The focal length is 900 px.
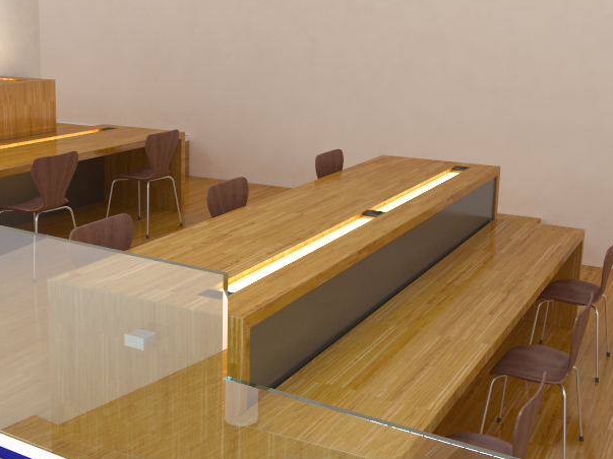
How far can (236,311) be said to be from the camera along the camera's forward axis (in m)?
2.79

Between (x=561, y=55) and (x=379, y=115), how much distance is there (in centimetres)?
148

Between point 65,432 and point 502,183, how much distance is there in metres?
4.68

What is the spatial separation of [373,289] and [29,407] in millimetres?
1455

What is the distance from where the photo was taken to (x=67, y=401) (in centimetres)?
303

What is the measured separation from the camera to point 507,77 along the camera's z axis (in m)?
6.80

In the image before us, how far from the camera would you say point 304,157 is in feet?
25.2

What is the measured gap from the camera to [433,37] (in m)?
6.97

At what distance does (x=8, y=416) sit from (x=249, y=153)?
16.1 ft

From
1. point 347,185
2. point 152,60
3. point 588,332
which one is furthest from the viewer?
point 152,60

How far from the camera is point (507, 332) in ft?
12.1

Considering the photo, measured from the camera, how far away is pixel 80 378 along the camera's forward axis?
2.97 meters

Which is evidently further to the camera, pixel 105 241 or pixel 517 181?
pixel 517 181

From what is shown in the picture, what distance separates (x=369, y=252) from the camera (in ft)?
12.0

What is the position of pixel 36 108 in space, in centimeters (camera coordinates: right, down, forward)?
(-192, -86, 629)

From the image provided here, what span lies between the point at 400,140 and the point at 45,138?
9.17ft

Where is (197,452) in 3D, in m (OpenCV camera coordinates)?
(-0.33, 0.68, 2.77)

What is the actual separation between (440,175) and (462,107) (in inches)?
75.0

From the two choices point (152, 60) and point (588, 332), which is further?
point (152, 60)

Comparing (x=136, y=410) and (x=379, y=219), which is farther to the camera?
(x=379, y=219)

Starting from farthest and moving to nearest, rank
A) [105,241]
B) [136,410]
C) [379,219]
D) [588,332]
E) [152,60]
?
[152,60] > [588,332] > [379,219] > [105,241] > [136,410]

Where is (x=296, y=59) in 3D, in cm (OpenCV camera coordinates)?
(-9, -143, 751)

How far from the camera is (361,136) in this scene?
740cm
